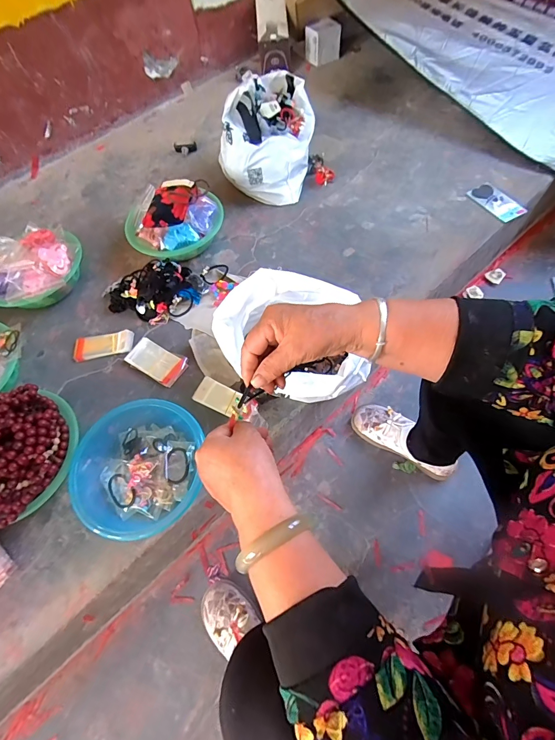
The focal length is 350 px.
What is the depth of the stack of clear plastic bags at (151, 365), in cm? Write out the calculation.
Endpoints: (134, 346), (181, 375)
True size ≈ 11.7 cm
Size in the image = √((181 - 134)² + (375 - 346)²) = 55 px
Depth = focal length × true size / size in the image = 350 × 11.7 / 55 = 74.5 cm
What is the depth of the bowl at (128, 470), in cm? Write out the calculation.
Endpoints: (137, 399), (137, 540)
True size ≈ 24.8 cm
Size in the image = 540 - 399 = 141 px
Depth = focal length × true size / size in the image = 350 × 24.8 / 141 = 61.6 cm
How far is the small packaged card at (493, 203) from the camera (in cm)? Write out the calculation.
Endpoints: (466, 194), (526, 212)
True size ≈ 16.2 cm
Size in the image = √((526 - 466)² + (212 - 194)²) = 63 px
Depth = focal length × true size / size in the image = 350 × 16.2 / 63 = 90.0 cm
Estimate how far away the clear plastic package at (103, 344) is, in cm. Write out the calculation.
Endpoints: (73, 351), (133, 339)
True size ≈ 13.6 cm
Size in the image = √((133 - 73)² + (351 - 339)²) = 61 px
Depth = focal length × true size / size in the image = 350 × 13.6 / 61 = 78.0 cm
